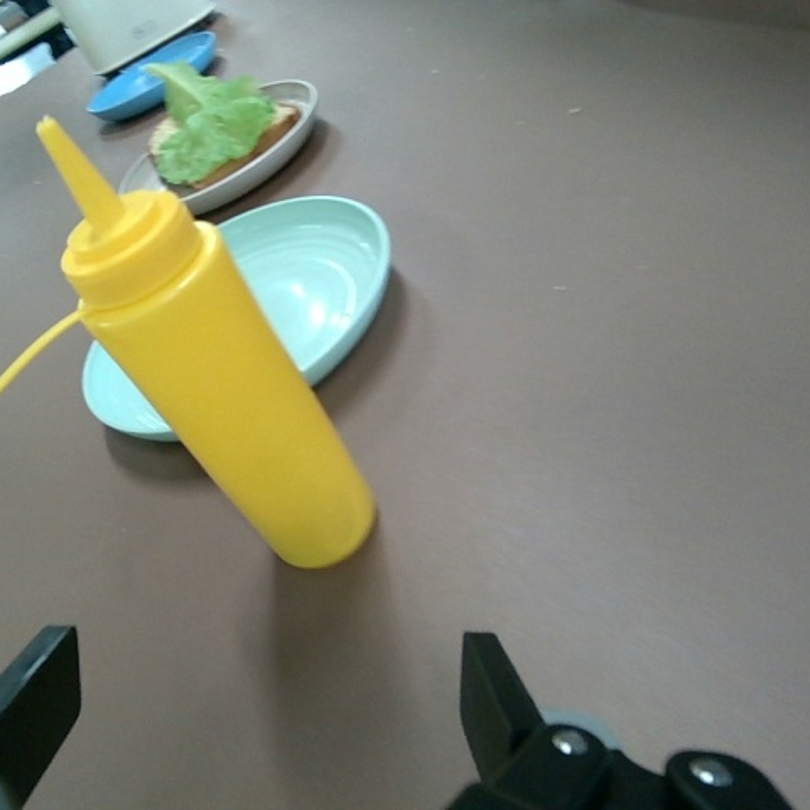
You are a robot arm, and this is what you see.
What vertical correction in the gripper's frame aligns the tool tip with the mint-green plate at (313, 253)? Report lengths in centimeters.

13 centimeters up

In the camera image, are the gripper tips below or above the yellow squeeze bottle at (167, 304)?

below

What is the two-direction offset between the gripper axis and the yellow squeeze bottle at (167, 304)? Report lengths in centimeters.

3 centimeters to the left and 9 centimeters up

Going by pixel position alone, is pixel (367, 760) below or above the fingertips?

below

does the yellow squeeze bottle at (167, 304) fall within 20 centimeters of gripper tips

yes

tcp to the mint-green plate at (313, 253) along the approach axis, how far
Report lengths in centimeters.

about 27 centimeters

